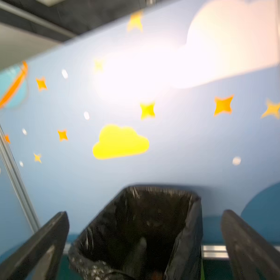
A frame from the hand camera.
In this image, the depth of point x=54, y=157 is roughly 29.4in.
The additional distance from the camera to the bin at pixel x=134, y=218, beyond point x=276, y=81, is 7.2in.
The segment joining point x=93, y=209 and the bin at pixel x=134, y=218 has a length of 10.6in.
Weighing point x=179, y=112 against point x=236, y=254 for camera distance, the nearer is point x=236, y=254.
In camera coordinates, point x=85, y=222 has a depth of 33.0in.
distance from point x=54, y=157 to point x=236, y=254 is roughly 31.4in
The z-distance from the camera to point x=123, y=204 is 23.7in.
